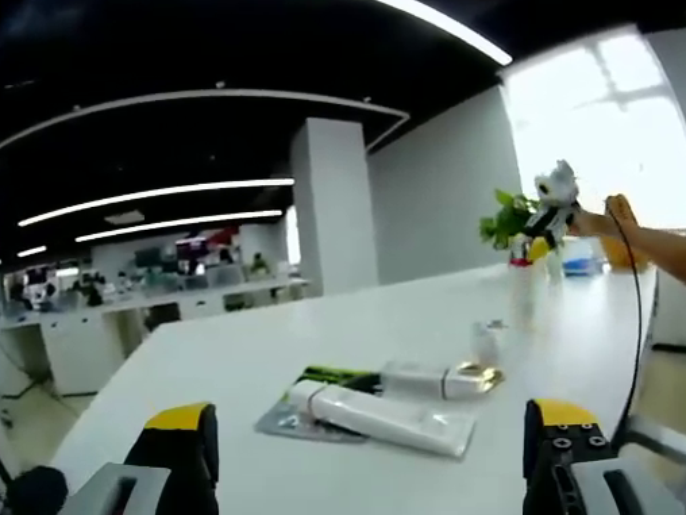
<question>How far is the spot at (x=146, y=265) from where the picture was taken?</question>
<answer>4.406 meters</answer>
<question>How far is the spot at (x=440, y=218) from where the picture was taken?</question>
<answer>3.066 meters</answer>
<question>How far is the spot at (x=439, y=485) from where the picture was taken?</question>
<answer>0.141 meters</answer>
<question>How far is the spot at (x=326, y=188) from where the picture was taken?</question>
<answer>2.965 meters</answer>
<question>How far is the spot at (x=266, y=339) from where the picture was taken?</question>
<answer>0.601 meters</answer>
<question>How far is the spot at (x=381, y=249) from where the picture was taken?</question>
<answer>4.168 meters</answer>
